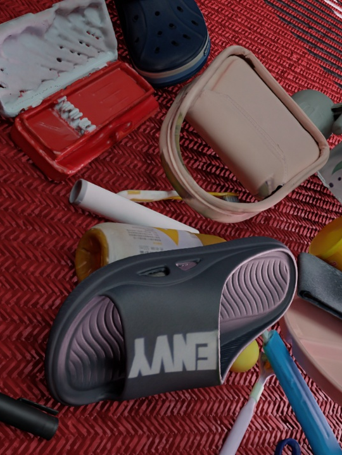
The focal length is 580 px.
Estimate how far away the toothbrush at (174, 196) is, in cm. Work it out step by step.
Edge pixels: (119, 195), (237, 195)
Real span across the view ≈ 13.2 cm
Span in the image = 237 − 119 = 118 px
Distance from the camera = focal length × real span / span in the image = 580 × 13.2 / 118 = 64.9 cm
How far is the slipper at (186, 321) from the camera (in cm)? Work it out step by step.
Edge pixels: (48, 338), (291, 300)
Real span across the view ≈ 20.3 cm
Span in the image = √((291 − 48)² + (338 − 300)²) = 246 px
Distance from the camera = focal length × real span / span in the image = 580 × 20.3 / 246 = 47.9 cm
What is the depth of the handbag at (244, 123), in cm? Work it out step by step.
Edge pixels: (183, 87), (281, 200)
Real span across the view ≈ 17.8 cm
Span in the image = √((281 − 183)² + (200 − 87)²) = 150 px
Distance from the camera = focal length × real span / span in the image = 580 × 17.8 / 150 = 68.8 cm
